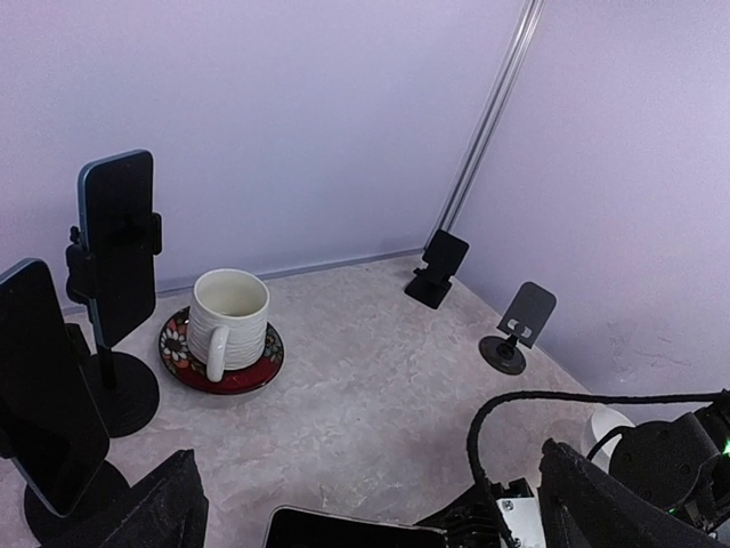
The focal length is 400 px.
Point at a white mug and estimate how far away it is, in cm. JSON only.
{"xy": [229, 293], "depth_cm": 48.2}
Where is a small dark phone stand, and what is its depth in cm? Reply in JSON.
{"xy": [530, 308], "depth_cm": 62.9}
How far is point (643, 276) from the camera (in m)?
0.633
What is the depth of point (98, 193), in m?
0.218
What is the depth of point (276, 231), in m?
0.647
